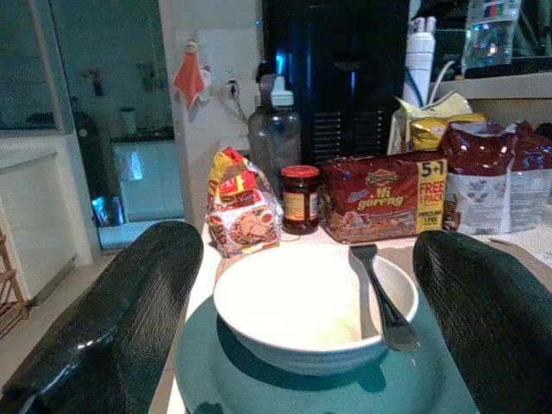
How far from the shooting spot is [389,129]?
73.2 cm

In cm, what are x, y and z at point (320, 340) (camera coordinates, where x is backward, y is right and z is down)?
(-31.8, 3.8, 12.3)

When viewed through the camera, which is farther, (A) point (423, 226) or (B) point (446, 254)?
(A) point (423, 226)

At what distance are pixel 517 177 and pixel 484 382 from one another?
57.6cm

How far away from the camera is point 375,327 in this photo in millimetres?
293

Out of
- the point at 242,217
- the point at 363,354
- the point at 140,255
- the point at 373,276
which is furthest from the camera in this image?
the point at 242,217

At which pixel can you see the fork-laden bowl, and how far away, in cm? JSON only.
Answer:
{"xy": [315, 305], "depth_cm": 34.5}

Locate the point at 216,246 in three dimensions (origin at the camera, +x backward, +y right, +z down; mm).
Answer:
(-559, -101, 65)

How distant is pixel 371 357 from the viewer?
237 millimetres

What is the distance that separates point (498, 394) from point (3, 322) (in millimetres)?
2003

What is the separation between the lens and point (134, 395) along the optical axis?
2.56 inches

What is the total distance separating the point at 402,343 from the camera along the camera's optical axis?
21.8 cm

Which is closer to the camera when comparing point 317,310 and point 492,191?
point 317,310

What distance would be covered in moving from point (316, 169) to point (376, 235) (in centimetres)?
14.5

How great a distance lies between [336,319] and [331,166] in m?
0.274

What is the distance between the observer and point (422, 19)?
723 millimetres

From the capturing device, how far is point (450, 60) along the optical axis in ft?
2.691

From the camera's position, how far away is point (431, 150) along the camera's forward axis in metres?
0.570
